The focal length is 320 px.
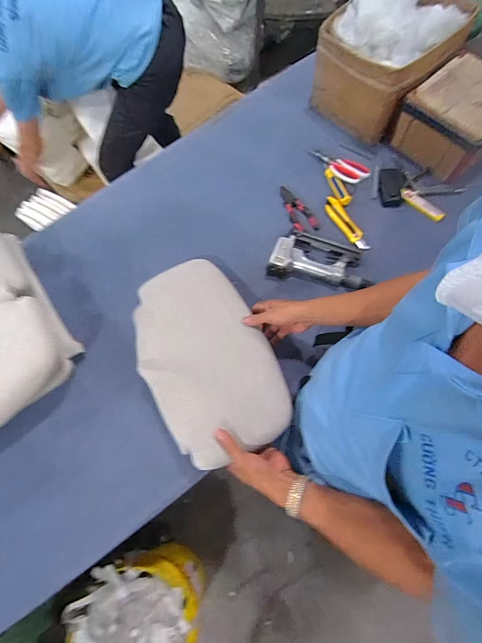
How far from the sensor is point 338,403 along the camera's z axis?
0.416m

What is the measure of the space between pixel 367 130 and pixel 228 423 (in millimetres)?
818

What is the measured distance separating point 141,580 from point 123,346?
0.676 m

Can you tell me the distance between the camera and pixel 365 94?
2.567 feet

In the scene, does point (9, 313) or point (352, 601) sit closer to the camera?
point (9, 313)

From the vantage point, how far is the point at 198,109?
187.6 centimetres

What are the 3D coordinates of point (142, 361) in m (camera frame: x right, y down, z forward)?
(-0.196, 0.079, 0.645)

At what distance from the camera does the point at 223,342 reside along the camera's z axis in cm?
64.0

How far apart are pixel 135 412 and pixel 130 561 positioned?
23.03 inches

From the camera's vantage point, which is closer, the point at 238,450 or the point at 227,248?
the point at 238,450

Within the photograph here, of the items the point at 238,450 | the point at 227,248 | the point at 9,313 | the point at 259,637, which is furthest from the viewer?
the point at 259,637

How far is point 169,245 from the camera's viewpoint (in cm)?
83.2

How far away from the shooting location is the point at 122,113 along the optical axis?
4.351 ft

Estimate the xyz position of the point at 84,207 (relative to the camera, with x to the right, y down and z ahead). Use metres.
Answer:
(-0.445, -0.322, 0.918)

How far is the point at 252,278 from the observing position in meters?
0.783

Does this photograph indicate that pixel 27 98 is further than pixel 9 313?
Yes

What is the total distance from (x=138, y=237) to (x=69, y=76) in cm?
74.1

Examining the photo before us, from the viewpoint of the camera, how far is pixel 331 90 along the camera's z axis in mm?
849

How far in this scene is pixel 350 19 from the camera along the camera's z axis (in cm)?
75.0

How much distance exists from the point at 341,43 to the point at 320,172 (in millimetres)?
280

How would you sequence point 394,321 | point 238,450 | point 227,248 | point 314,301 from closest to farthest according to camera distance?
point 394,321 → point 238,450 → point 314,301 → point 227,248

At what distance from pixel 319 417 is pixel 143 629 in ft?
2.731

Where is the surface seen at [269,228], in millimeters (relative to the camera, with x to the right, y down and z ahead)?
(71, -234, 818)
